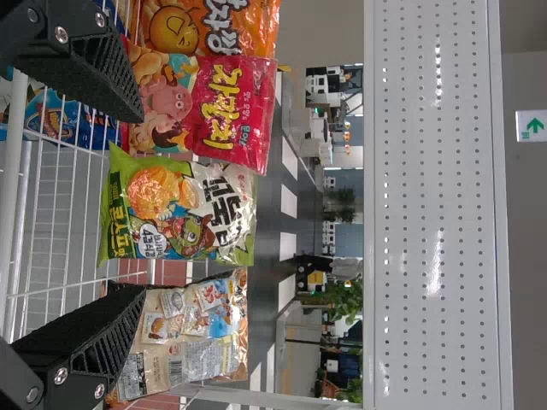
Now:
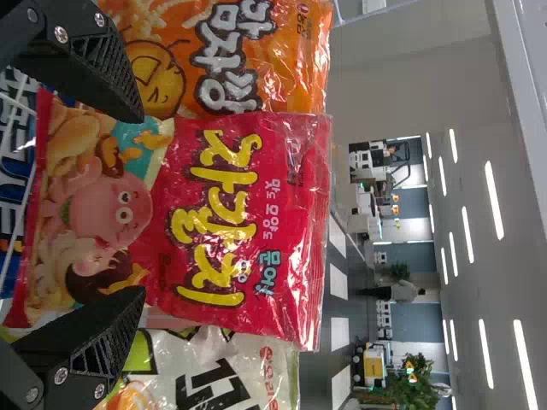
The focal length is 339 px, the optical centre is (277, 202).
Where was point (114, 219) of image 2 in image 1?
[174, 106]
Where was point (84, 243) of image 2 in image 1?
[161, 117]
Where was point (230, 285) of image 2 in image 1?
[227, 139]
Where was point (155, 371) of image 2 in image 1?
[193, 177]
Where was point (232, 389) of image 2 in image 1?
[226, 187]
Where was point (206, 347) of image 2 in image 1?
[214, 170]
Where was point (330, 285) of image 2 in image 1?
[281, 203]
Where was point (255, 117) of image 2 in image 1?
[238, 58]
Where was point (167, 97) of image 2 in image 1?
[189, 43]
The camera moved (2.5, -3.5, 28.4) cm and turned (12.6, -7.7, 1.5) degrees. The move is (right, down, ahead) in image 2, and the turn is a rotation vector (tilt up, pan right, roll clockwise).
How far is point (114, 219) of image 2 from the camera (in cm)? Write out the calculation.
In image 1: (174, 106)
Lens distortion: small
Corrected for the turn = (174, 106) rotated by (-12.6, 7.7, -1.5) degrees = (224, 187)
Shift in x = 224 - 114 = 110 px
Pixels from centre = 224 - 277 = -53 px
Depth = (focal length * move right - pixels from centre * move ahead) / shift = (339 * 2.5 - (-53) * 28.4) / 110 = (847.5 - (-1505.2)) / 110 = 2352.7 / 110 = 21.4 cm
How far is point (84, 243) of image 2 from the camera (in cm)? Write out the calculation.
In image 1: (161, 117)
Lens distortion: small
Corrected for the turn = (161, 117) rotated by (-12.6, 7.7, -1.5) degrees = (212, 197)
Shift in x = 212 - 84 = 128 px
Pixels from centre = 212 - 277 = -65 px
Depth = (focal length * move right - pixels from centre * move ahead) / shift = (339 * 2.5 - (-65) * 28.4) / 128 = (847.5 - (-1846)) / 128 = 2693.5 / 128 = 21.0 cm
